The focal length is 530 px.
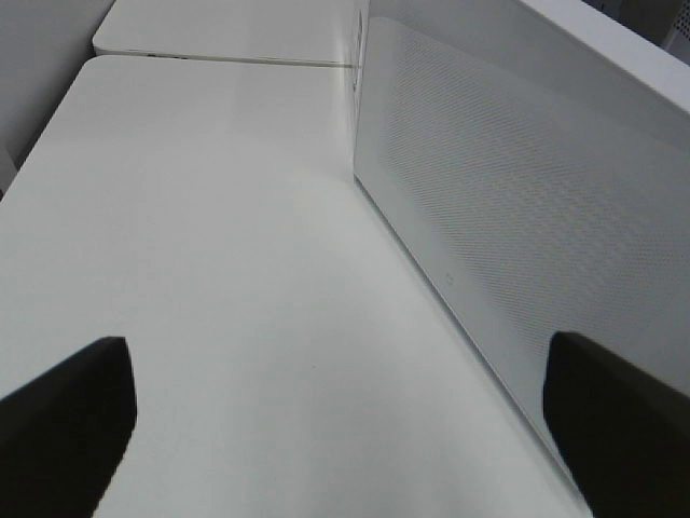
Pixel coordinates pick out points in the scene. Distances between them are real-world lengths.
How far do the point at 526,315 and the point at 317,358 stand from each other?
0.503 feet

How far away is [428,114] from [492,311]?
0.459 feet

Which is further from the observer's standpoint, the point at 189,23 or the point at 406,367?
the point at 189,23

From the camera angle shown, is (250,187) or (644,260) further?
(250,187)

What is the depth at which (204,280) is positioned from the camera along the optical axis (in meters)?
0.435

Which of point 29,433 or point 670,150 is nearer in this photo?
point 29,433

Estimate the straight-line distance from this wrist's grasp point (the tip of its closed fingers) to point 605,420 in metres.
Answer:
0.053

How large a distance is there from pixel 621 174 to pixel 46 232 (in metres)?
0.442

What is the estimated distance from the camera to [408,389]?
1.240ft

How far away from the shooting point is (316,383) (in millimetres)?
378

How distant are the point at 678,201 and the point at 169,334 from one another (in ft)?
1.097

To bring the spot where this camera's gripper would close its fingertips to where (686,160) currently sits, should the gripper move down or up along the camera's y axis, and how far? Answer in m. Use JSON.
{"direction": "up", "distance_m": 0.060}

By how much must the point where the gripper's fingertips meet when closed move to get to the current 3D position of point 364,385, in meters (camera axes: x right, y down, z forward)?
(0.016, 0.075, 0.257)

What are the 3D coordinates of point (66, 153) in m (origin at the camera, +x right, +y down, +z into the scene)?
(-0.276, -0.081, 0.535)

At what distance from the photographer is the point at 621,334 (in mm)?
252

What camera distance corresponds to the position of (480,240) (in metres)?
0.346

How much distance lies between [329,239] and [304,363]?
0.124m

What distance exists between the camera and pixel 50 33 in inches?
23.78

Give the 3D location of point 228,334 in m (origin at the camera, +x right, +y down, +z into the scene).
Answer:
(-0.087, 0.074, 0.402)

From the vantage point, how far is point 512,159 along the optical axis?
296mm

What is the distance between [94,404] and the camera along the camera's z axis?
4.00 inches

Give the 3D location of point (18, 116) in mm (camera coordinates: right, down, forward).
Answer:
(-335, -123, 555)

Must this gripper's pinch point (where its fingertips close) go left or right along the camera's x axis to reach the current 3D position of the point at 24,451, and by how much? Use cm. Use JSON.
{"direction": "left", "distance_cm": 4.8}

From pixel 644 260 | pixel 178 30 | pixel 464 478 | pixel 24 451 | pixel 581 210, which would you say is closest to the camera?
pixel 24 451

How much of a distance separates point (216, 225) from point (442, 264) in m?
0.206

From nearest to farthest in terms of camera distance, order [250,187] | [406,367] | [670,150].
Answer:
[670,150] → [406,367] → [250,187]

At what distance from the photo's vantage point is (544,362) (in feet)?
1.030
